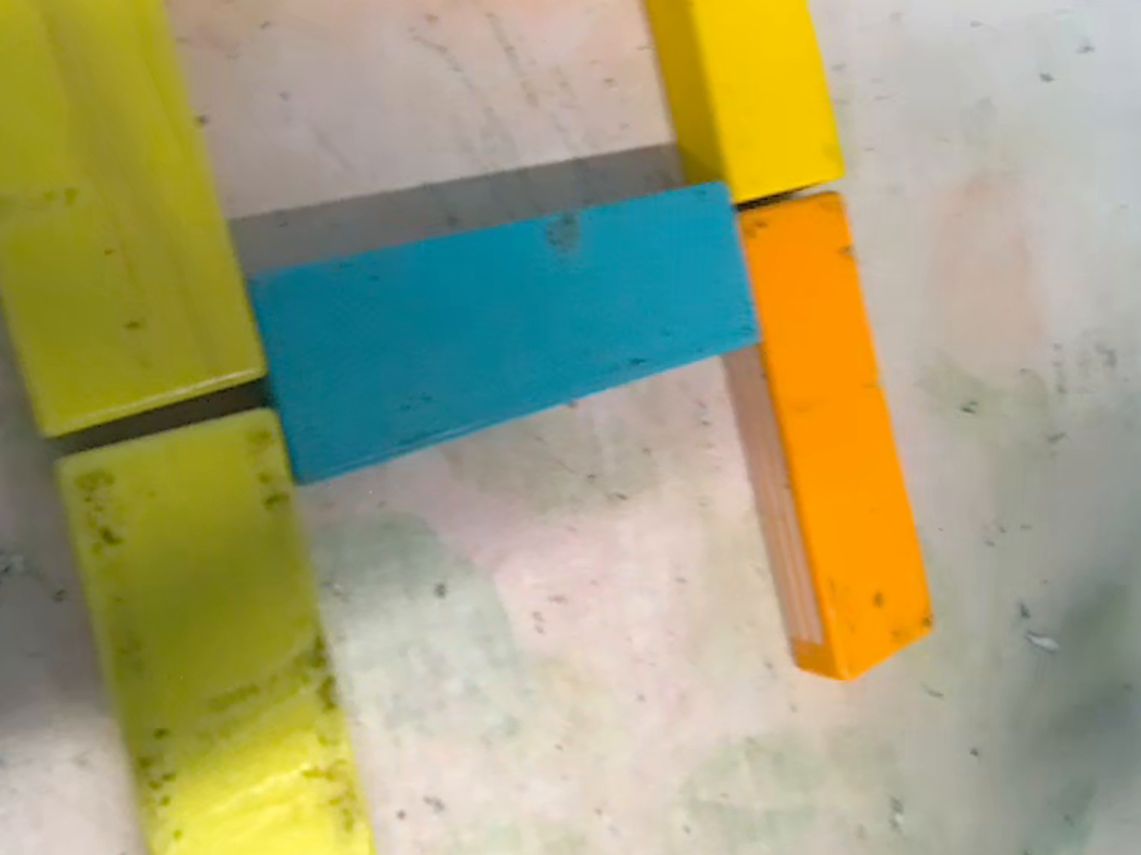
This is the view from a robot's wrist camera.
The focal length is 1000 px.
Camera-to-yellow plank near x=256, y=757 range? Report lengths in millimetres. No need to be exact. -> 139
How far does the orange plank near x=840, y=433 lie from the point of view of this shot? Report lengths in millimetres. No need to be exact. -> 199
Grasp planning: width of the orange plank near x=840, y=433? Report lengths in millimetres. No need to be exact. -> 31
The orange plank near x=840, y=433 — real length? Report lengths in millimetres. No need to be exact. -> 87
